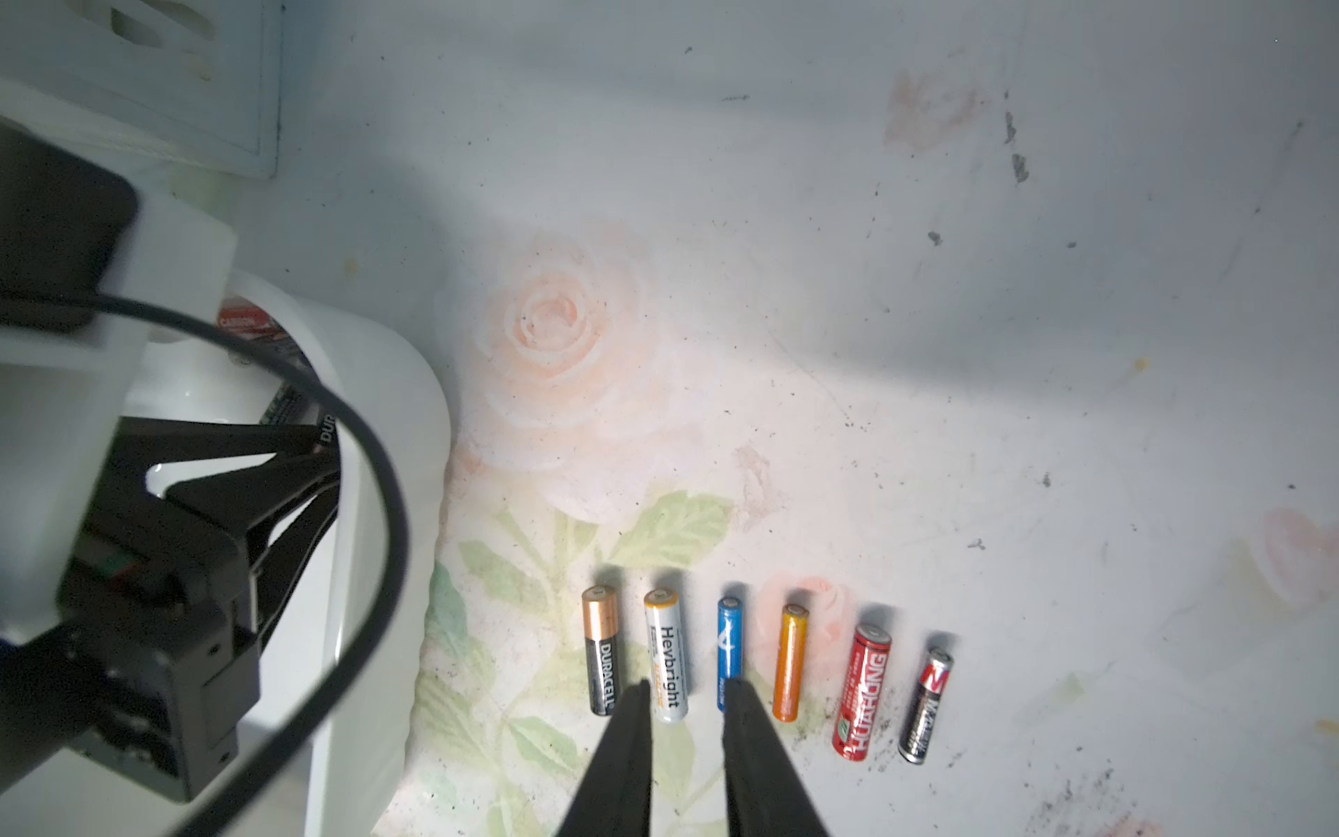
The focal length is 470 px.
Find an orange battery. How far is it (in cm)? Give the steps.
Location: (792, 614)
Edge pixels: (784, 722), (796, 605)
Size in the image = sqrt((796 - 784)**2 + (722 - 605)**2) = 118 px
Actual size ~ 4.6 cm
Depth = focal length * actual size / size in the image = 470 * 4.6 / 118 = 18.3 cm
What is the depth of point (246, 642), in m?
0.117
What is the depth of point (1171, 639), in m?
0.174
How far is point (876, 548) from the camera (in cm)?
18.3
